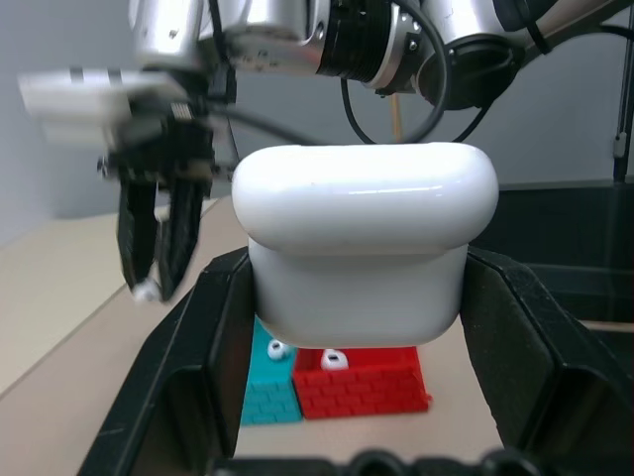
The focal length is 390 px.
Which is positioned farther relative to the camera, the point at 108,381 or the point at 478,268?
the point at 108,381

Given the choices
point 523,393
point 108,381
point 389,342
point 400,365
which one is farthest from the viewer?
point 108,381

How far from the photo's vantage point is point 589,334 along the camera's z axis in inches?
2.44

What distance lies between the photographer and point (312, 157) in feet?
0.244

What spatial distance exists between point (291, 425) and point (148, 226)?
0.469 ft

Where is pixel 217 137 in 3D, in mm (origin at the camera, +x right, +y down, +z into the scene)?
(-63, -65, 245)

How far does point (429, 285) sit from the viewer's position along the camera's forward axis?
8.4cm

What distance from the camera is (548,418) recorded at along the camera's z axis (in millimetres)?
62

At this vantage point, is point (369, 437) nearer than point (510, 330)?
No

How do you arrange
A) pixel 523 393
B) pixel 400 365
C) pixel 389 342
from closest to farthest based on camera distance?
pixel 523 393 → pixel 389 342 → pixel 400 365

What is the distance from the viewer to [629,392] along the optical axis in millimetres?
54

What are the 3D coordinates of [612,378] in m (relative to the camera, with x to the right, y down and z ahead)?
(0.043, 0.020, 0.056)

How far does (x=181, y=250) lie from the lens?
0.212 metres

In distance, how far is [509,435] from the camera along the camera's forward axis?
69 millimetres

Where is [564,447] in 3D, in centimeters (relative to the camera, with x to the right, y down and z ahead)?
(4.0, 3.4, 6.2)

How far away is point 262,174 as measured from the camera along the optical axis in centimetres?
7.3

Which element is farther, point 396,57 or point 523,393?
point 396,57

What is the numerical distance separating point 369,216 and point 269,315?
35mm

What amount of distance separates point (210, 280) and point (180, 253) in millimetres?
142

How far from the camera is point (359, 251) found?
0.077 metres

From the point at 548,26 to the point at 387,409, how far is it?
0.890ft

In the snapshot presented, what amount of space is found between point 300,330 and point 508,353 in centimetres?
4.4

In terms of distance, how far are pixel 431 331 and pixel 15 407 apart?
35.7cm
